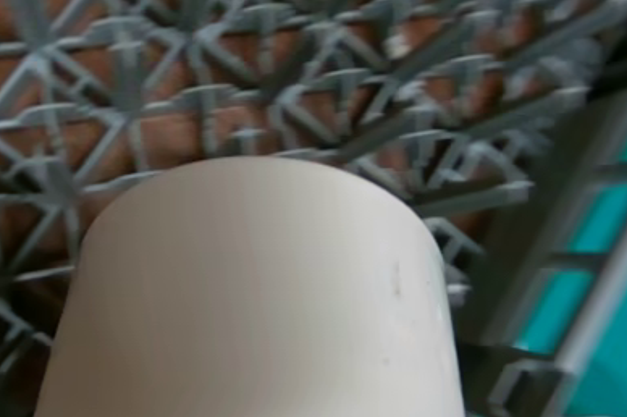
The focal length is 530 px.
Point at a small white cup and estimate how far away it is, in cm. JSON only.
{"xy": [244, 361], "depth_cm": 6.5}
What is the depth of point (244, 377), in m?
0.064
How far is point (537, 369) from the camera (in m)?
0.223
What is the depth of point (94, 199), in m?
0.263
